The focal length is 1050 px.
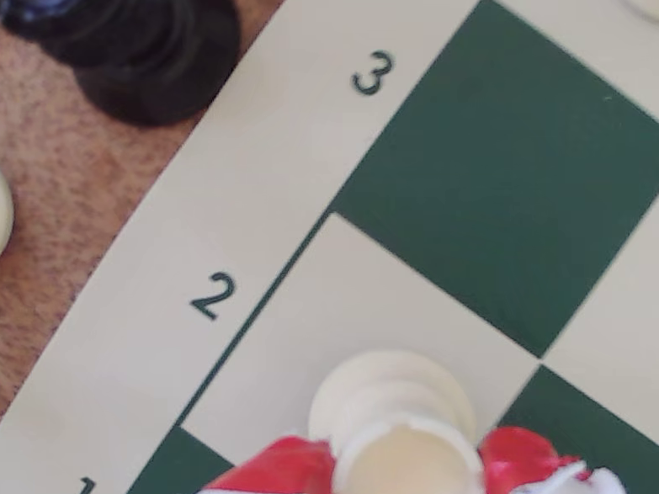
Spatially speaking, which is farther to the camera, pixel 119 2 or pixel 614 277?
pixel 614 277

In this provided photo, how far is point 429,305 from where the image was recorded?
0.14m

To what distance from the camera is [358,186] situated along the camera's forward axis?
140mm

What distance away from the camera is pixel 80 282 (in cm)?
14.4

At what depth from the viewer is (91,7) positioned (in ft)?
0.31

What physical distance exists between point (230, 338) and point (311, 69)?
0.04 m

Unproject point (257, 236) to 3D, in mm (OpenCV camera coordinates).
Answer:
(-10, -1, 141)

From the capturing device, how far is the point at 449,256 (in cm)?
14.0

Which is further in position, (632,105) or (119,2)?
(632,105)

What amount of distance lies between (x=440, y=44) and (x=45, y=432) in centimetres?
7.8

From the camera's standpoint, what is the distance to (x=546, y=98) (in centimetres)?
13.8

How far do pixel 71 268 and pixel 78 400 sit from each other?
0.02m

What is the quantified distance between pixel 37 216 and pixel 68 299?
0.01 m

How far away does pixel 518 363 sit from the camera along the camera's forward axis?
0.458 feet

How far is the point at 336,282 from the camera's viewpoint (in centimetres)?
14.1

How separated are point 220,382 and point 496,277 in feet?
0.13

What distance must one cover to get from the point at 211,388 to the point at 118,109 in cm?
4.0

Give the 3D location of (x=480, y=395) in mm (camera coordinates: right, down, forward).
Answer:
(20, 20, 140)

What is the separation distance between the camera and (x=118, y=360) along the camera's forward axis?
0.14m

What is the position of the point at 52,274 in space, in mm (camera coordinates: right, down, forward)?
(-40, 4, 144)
